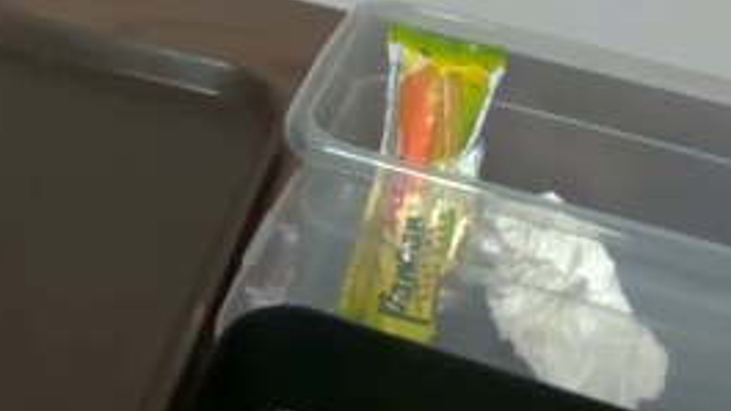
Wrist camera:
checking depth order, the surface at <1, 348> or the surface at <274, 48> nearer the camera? The surface at <1, 348>.
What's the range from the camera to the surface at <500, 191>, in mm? Approx. 309 millimeters.
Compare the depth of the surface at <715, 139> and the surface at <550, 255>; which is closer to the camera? The surface at <550, 255>.
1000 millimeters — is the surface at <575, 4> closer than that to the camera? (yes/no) Yes.
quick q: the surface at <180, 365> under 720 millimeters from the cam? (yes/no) Yes.
